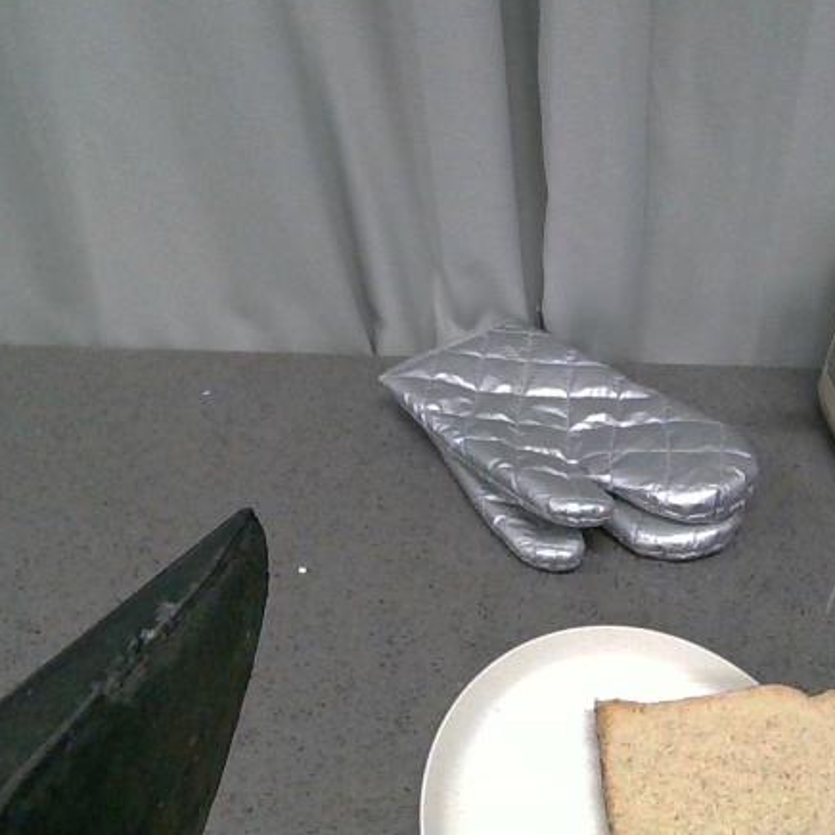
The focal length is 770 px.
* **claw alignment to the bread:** 11.4 centimeters right, then 26.0 centimeters down
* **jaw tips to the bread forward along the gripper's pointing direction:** 14.0 centimeters
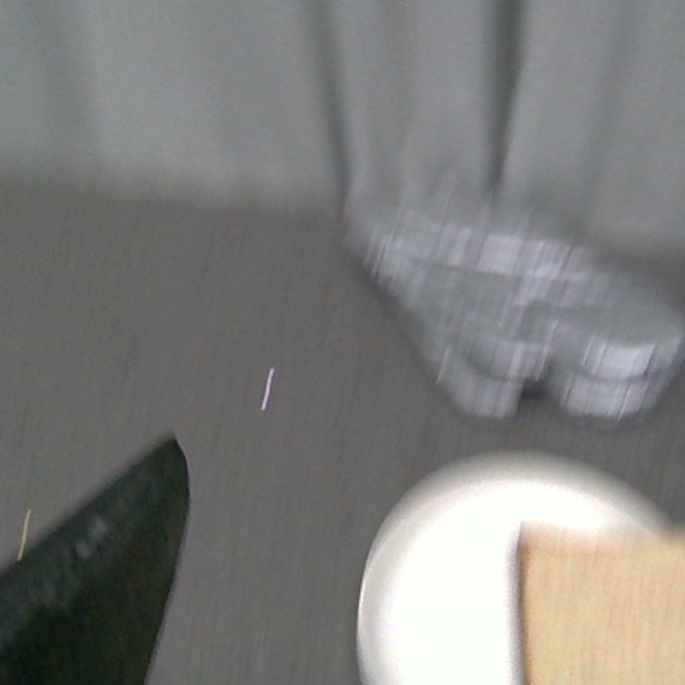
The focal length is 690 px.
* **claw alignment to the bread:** 12.8 centimeters right, then 23.4 centimeters down
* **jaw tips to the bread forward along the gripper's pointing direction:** 13.7 centimeters
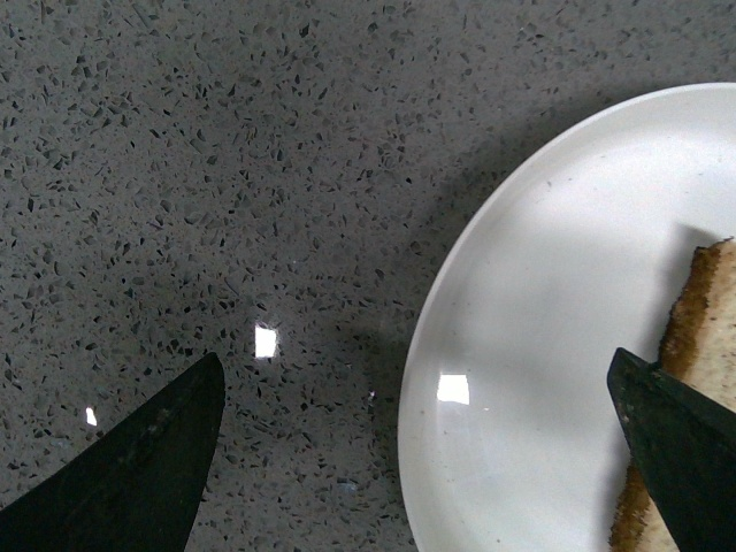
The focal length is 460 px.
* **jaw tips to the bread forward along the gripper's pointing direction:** 2.4 centimeters
